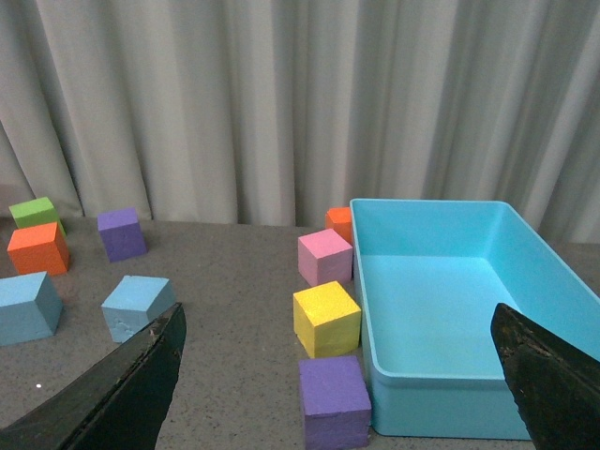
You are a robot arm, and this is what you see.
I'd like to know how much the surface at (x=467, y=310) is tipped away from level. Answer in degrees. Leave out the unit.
0

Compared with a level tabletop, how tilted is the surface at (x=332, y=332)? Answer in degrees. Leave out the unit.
89

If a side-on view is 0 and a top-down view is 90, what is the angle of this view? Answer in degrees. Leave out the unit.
29

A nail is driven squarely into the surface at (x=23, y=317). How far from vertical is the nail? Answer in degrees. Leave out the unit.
88

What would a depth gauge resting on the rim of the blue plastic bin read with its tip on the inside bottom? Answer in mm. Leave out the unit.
97

